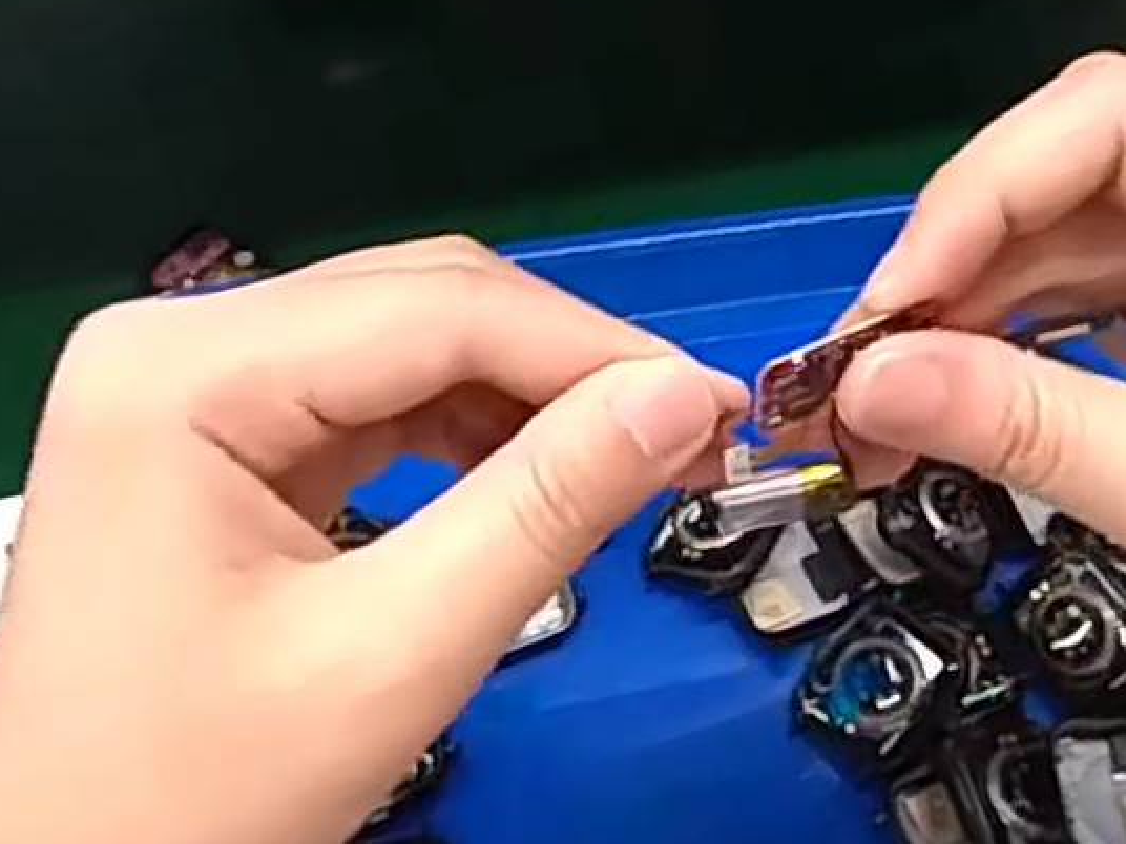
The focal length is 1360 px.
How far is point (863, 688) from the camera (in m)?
0.359
